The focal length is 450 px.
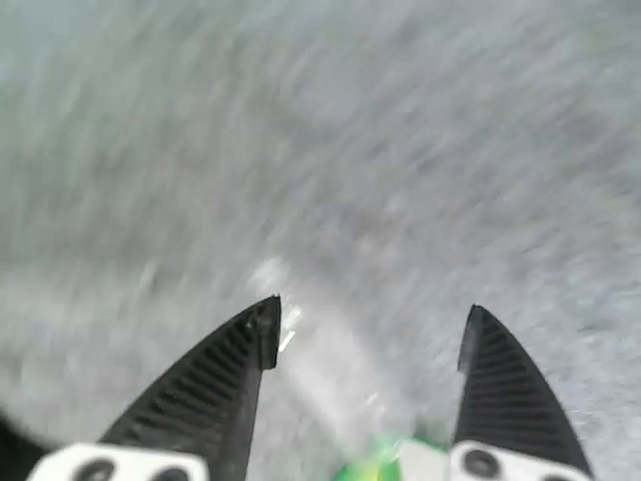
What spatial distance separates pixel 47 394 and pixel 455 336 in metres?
0.21

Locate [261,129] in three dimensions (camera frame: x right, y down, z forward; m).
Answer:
(-0.027, -0.045, 0.181)

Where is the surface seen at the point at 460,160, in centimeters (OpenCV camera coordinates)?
(5.6, -3.5, 19.5)

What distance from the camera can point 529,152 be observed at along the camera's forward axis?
0.20 m

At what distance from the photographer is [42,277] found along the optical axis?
20.1cm

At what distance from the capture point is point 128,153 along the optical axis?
18.1cm

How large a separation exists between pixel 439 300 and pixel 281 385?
0.309 ft

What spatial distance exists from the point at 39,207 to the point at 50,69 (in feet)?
0.19

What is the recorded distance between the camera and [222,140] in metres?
0.18

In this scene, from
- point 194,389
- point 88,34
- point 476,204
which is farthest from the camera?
point 476,204

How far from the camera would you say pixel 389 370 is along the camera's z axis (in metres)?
0.24

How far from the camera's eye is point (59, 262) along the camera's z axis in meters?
0.20

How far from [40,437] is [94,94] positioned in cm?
18.7

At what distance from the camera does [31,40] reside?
6.32 inches

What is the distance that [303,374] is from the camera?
0.782 ft

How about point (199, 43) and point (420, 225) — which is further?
point (420, 225)

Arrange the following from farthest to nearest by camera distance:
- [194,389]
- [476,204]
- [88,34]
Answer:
[476,204]
[88,34]
[194,389]

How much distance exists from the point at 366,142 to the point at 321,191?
28mm

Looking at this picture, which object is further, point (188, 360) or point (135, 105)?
point (135, 105)

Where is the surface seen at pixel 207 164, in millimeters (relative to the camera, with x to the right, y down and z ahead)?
(-50, -31, 186)

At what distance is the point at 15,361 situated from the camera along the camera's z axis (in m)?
0.22
